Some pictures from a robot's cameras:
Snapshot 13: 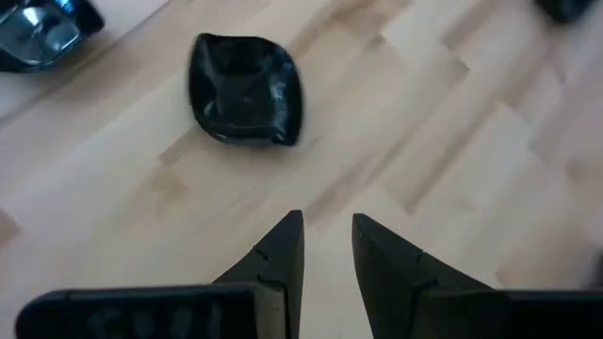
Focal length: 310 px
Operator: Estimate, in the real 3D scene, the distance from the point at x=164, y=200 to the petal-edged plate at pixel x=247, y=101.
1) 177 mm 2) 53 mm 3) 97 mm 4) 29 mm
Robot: 3
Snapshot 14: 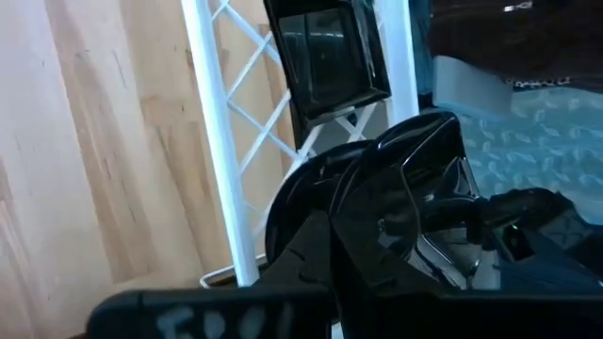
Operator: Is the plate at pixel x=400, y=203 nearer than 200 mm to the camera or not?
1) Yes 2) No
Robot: 1
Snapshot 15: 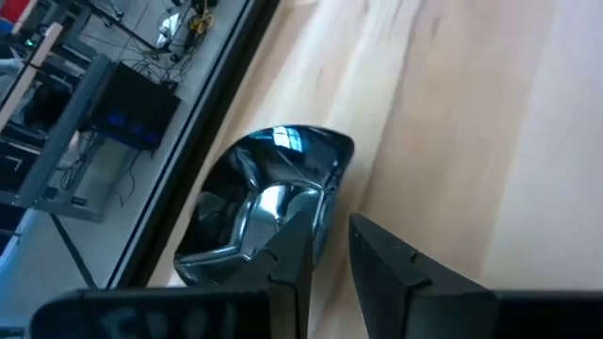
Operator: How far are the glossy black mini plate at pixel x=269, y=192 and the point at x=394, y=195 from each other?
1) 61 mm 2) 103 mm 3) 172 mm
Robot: 1
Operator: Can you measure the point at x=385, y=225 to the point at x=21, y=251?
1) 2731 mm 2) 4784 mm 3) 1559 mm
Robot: 2
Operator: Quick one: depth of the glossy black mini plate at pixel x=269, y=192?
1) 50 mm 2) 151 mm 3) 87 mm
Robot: 2
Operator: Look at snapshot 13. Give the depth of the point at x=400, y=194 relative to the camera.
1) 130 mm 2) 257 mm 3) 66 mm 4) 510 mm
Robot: 2
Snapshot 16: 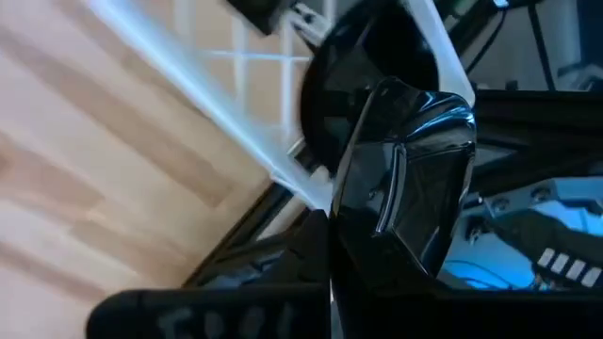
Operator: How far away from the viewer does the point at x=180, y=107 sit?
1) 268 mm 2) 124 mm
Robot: 1
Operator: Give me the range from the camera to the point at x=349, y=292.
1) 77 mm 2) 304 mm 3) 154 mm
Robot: 1
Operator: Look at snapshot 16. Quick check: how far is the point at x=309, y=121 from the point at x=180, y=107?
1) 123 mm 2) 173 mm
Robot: 2
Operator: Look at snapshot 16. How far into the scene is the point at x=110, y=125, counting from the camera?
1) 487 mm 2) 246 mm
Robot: 2
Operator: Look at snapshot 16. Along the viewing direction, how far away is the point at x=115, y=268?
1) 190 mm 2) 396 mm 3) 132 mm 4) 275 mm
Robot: 4
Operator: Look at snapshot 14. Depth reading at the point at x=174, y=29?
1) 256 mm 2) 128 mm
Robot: 1
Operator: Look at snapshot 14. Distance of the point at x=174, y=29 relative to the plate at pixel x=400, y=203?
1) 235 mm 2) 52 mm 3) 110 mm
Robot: 1
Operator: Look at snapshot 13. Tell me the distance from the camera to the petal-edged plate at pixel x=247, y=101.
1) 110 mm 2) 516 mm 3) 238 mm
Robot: 3
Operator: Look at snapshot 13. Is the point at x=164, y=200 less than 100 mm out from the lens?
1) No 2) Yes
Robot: 1
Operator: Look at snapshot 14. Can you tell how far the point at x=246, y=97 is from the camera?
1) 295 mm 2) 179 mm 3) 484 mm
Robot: 1
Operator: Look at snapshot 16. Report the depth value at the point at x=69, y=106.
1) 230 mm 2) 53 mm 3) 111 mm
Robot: 1
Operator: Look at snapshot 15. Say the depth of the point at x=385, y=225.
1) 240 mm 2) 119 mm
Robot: 2
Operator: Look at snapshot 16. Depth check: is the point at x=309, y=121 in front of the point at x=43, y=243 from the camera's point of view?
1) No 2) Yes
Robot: 2
